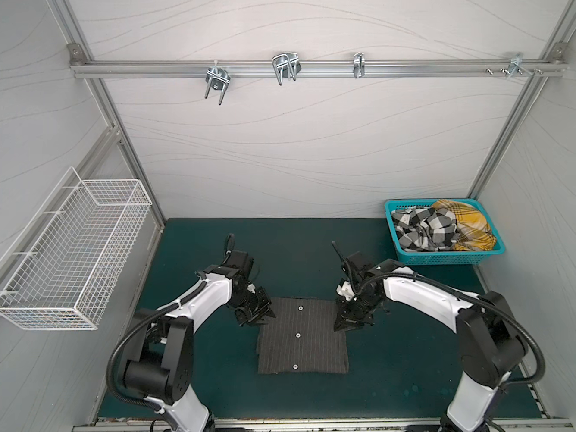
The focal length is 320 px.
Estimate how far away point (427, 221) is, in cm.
109.5
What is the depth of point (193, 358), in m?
0.509
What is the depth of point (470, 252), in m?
1.050
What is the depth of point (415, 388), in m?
0.840
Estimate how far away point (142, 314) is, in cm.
49.2
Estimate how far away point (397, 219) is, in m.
1.160
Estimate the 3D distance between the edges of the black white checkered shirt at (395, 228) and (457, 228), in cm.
19.8
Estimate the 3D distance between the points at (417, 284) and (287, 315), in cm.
44.6
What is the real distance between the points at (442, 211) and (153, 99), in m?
0.982
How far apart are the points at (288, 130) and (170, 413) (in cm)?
79.8
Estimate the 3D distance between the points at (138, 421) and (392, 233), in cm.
91.3
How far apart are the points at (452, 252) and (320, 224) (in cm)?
47.7
